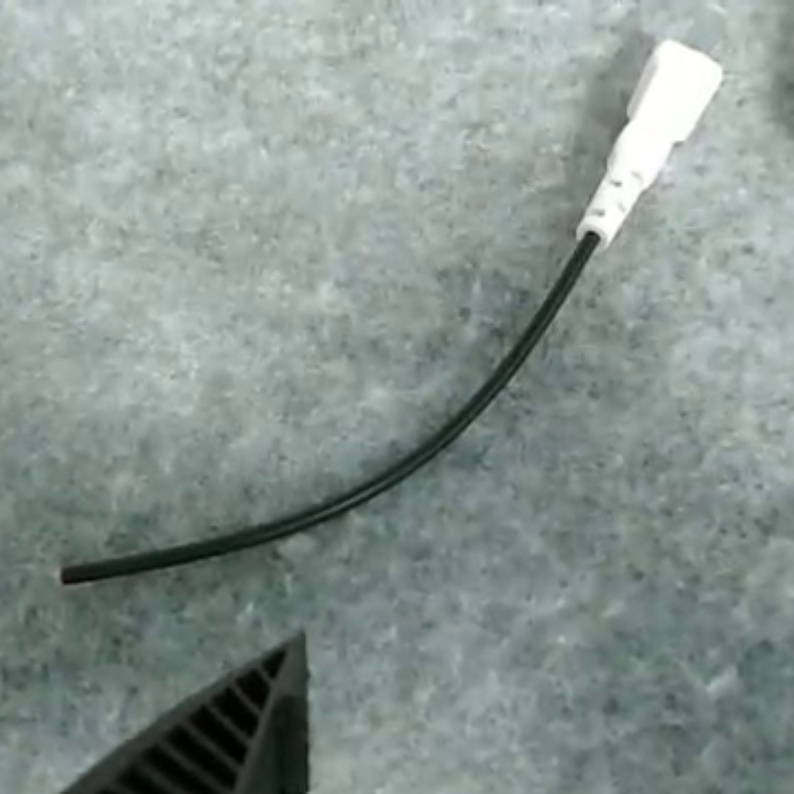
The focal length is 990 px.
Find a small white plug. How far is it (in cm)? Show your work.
Position in the image: (682, 78)
Edge pixels: (600, 239), (694, 52)
Size in the image = √((694 - 600)² + (239 - 52)²) = 209 px
Real size ≈ 3.9 cm
Distance from the camera = focal length × real size / size in the image = 990 × 3.9 / 209 = 18.5 cm
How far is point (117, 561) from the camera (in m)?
0.185
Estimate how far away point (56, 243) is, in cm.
20.8
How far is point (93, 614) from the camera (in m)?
0.185
